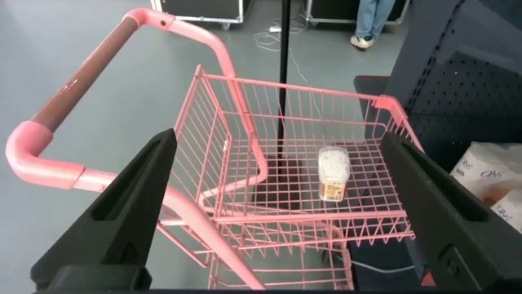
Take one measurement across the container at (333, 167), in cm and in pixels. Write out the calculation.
Real size ≈ 11.3 cm
Edges: (333, 146), (333, 201)
Size in pixels = 201 - 146 = 55 px
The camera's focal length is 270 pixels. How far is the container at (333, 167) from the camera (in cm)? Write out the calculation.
Distance = focal length · real size / size in pixels = 270 · 11.3 / 55 = 55.5 cm
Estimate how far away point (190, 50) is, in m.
2.141
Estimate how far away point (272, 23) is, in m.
2.500
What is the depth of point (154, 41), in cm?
220.3
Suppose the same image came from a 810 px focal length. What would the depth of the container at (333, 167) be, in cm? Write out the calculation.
Distance = focal length · real size / size in pixels = 810 · 11.3 / 55 = 166.4 cm
